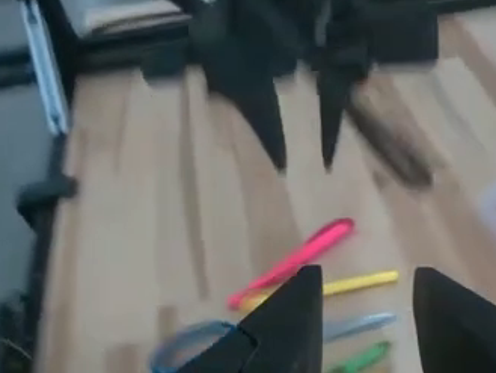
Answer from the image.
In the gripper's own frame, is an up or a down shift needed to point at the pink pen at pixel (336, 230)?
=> Down
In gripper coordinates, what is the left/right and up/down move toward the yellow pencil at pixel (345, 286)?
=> Right: 0.4 inches; down: 6.3 inches
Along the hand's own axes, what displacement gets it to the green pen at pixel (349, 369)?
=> Right: 0.4 inches; down: 7.7 inches; forward: 8.3 inches
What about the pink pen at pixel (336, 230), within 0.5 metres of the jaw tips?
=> Yes
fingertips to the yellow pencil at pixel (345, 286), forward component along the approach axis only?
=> 10.9 inches
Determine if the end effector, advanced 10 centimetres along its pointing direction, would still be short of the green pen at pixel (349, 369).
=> Yes
